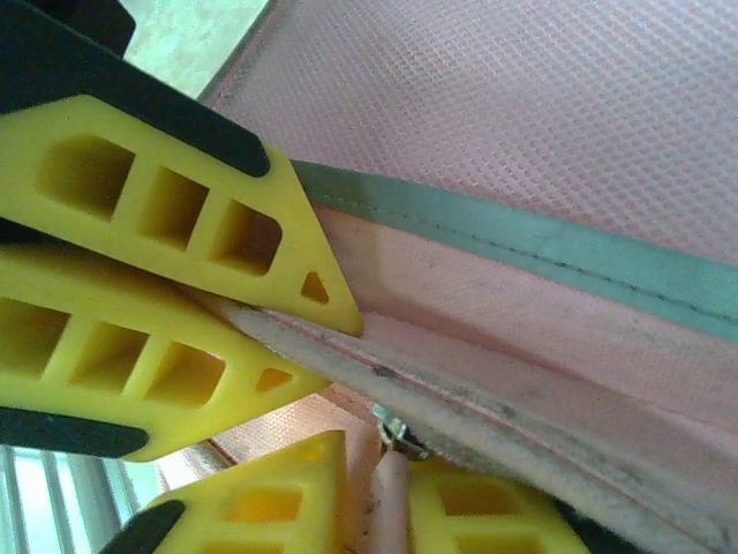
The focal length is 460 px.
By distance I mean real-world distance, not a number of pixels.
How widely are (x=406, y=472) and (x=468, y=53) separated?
0.085 meters

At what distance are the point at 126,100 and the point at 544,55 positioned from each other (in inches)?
2.99

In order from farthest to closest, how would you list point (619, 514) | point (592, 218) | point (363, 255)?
point (363, 255)
point (592, 218)
point (619, 514)

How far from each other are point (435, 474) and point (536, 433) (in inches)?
0.69

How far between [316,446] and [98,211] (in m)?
0.053

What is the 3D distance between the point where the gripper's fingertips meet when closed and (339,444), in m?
0.013

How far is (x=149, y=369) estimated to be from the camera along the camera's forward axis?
72mm

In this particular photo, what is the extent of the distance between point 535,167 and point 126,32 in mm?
103

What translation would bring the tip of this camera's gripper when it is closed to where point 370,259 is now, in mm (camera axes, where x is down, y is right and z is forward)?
(-40, 0, 2)

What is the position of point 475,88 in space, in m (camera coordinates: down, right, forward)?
(-0.040, 0.022, 0.094)

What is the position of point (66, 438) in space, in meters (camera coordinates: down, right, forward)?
(0.024, -0.046, 0.069)

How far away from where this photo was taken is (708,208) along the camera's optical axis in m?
0.069

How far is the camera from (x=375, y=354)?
0.249 ft

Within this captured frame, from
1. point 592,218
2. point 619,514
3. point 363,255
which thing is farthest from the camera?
point 363,255

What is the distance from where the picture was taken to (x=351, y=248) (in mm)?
98

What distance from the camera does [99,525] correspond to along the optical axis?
23.2 cm

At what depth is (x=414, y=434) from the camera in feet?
0.240

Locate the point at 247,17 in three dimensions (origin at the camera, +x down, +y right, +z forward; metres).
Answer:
(-0.213, -0.099, 0.363)

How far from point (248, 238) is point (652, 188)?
7.0 cm

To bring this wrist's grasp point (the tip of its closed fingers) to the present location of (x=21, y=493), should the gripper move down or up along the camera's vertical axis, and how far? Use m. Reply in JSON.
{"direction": "down", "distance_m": 0.088}

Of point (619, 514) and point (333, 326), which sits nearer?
point (619, 514)

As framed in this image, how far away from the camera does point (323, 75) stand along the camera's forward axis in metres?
0.115

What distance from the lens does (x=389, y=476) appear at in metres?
0.076

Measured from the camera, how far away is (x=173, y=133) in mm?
65

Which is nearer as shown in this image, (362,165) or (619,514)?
(619,514)

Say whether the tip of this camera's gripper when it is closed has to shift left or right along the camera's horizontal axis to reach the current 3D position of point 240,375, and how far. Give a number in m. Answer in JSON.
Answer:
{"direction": "left", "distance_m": 0.023}

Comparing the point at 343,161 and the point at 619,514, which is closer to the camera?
the point at 619,514
